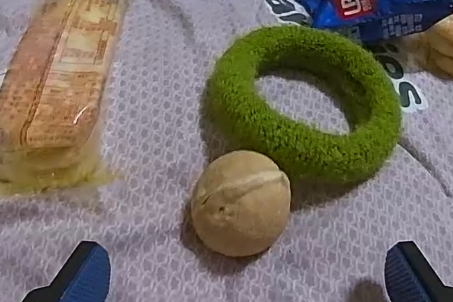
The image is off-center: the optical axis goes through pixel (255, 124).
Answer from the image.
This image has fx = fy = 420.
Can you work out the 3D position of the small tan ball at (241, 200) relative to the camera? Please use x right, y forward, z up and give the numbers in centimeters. -0.3, 12.0, -1.9
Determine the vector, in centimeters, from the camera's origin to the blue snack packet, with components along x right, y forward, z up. 5.4, 18.7, 6.1
